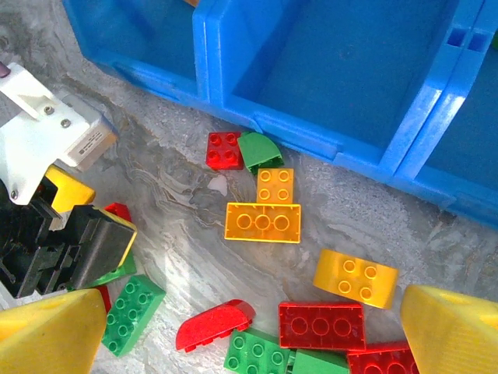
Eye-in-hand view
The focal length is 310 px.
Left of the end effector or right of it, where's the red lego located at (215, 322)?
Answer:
left
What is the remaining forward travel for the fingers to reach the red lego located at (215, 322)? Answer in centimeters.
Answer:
10.1 centimeters
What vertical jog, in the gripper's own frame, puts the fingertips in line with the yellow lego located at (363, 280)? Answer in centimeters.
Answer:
down: 9.2 centimeters
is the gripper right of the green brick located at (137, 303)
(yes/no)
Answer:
yes
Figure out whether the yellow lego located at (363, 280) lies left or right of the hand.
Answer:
right
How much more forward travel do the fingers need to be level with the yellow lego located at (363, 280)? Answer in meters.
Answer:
0.110 meters
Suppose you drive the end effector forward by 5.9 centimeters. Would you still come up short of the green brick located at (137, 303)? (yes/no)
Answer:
yes
